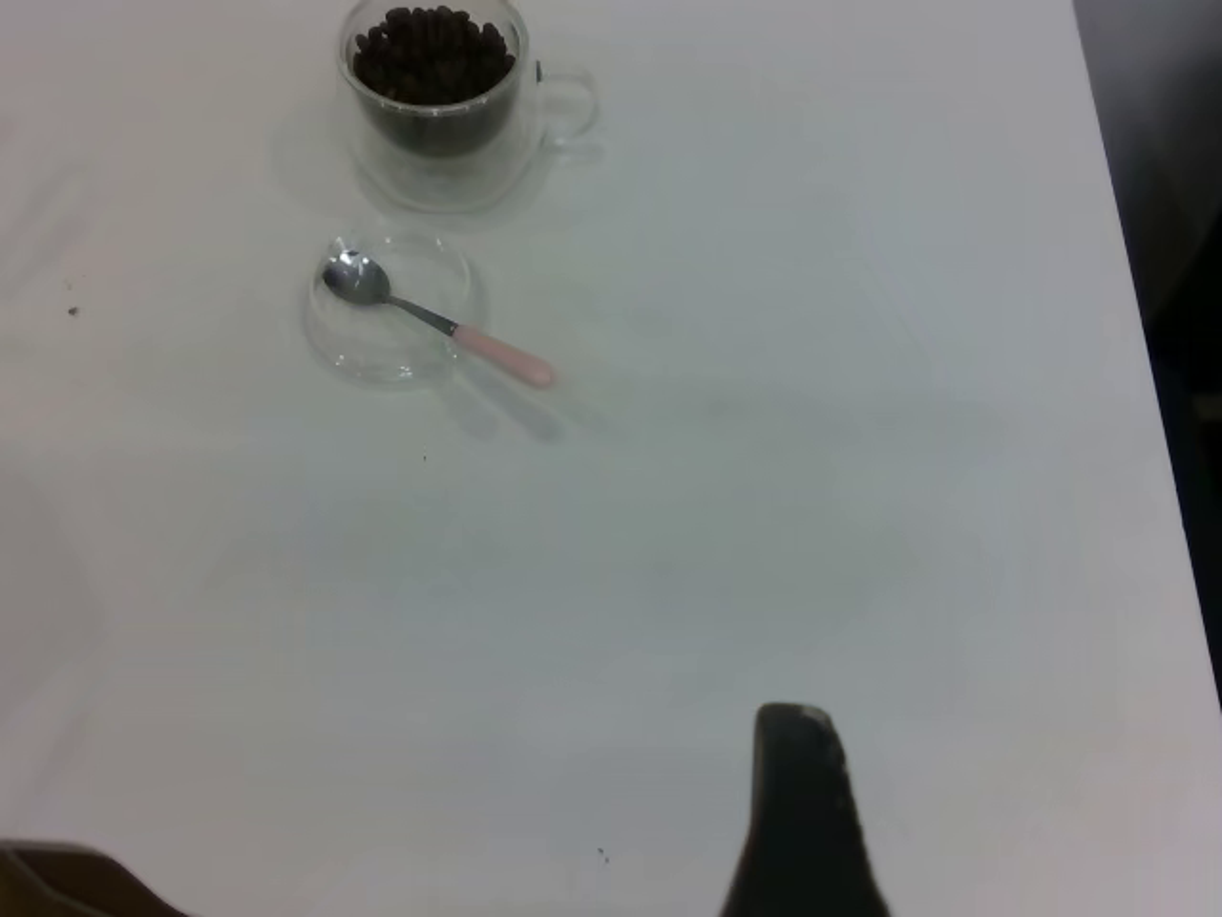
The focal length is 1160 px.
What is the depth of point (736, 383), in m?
0.546
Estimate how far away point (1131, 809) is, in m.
0.456
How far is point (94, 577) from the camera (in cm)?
49.2
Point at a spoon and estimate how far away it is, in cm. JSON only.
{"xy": [354, 276], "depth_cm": 56.3}
